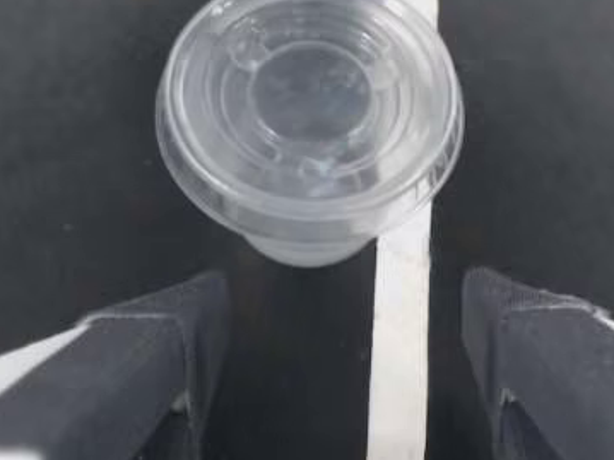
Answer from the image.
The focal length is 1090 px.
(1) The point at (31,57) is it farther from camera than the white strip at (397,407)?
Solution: Yes
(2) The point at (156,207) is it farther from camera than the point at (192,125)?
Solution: Yes
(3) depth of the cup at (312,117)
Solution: 158 mm
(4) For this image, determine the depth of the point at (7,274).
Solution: 179 mm
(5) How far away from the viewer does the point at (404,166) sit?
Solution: 157 mm
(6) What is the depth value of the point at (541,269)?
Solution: 180 mm
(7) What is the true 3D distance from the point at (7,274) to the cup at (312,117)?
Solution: 58 mm
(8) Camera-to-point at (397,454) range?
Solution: 167 mm
